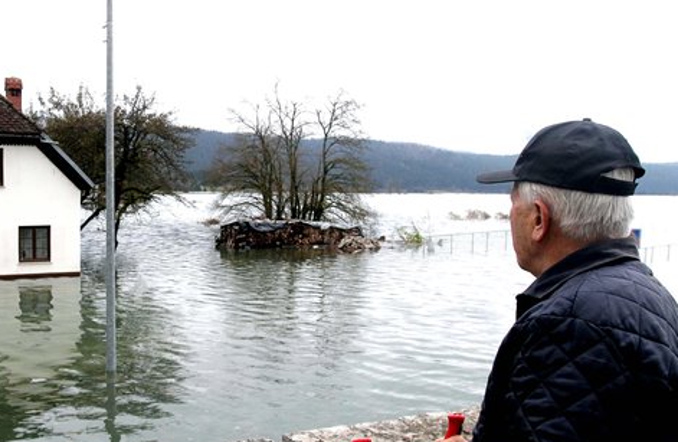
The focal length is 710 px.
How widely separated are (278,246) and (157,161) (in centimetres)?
1144

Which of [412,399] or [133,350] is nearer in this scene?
[412,399]

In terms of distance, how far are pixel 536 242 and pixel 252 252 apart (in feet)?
138

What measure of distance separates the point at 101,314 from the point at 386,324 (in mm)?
8443

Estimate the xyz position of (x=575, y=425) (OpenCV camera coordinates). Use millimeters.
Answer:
(536, 465, 1636)

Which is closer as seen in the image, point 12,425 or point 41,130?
point 12,425

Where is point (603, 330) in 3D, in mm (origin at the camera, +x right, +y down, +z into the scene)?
(618, 256, 1690)

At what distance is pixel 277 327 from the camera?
774 inches

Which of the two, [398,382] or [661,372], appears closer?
[661,372]

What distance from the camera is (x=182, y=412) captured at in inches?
465

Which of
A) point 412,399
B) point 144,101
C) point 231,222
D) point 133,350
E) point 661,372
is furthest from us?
point 231,222

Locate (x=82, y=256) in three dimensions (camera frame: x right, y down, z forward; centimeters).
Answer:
(-1392, 195, 3801)

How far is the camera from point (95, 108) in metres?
40.2

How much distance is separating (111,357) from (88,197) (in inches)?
1030

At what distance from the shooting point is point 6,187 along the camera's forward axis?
2701cm

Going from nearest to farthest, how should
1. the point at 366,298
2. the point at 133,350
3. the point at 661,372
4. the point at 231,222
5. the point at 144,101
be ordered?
the point at 661,372
the point at 133,350
the point at 366,298
the point at 144,101
the point at 231,222

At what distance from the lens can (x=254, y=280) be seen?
99.6 feet

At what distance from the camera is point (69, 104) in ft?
131

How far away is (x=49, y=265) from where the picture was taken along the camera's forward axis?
28015 mm

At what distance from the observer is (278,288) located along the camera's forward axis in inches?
1103

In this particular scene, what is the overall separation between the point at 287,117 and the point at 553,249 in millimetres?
53324

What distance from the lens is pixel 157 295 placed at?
81.8ft

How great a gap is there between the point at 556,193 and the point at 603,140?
0.19 metres
